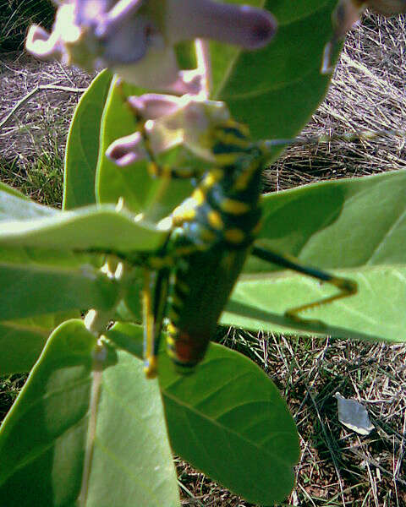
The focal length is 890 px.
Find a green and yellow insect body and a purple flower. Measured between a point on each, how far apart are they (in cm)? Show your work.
Green and yellow insect body: at (212, 242), depth: about 17.5 cm
Purple flower: at (170, 127), depth: about 17.1 cm
Gap in the image plane: about 2.4 cm
Depth gap = 17.5 - 17.1 = 0.4 cm
Straight-line distance = sqrt(gap in the image plane^2 + depth gap^2) = sqrt(2.4^2 + 0.4^2) = 2.4 cm
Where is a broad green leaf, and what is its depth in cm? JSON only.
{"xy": [227, 421], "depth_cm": 25.2}
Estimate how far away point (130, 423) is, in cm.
21.1
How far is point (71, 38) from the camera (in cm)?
14.4
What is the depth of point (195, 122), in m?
0.167
